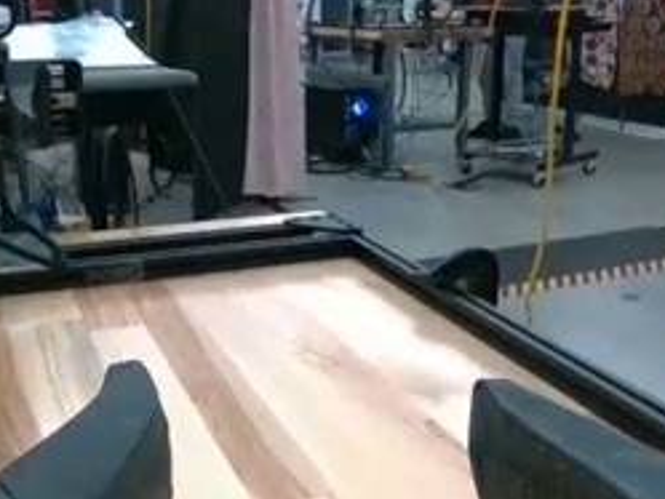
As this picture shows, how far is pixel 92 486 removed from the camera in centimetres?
7.1

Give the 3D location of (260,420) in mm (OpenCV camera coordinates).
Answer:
(-43, 99, 504)

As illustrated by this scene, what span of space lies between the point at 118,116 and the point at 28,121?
0.670m

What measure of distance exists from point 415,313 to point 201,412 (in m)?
0.227

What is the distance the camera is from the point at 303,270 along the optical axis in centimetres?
77.8

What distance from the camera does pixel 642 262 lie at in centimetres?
373.7

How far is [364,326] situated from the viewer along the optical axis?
2.143 feet

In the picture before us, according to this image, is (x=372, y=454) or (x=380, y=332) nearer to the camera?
(x=372, y=454)

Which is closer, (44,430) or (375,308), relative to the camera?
(44,430)

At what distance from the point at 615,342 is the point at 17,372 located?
2690 mm

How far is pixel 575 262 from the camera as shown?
3667mm

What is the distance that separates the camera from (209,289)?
2.364ft

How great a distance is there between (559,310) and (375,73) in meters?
2.352

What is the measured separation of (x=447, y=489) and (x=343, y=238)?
1.381 feet

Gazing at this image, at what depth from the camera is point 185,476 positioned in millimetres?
441

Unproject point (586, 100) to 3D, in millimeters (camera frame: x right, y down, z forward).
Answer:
(1669, -996, 6009)

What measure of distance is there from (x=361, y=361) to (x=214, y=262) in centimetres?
25.0

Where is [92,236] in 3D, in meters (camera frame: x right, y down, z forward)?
(-0.231, -0.013, 0.816)

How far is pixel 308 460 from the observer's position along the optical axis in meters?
0.463

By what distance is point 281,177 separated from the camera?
381.8cm
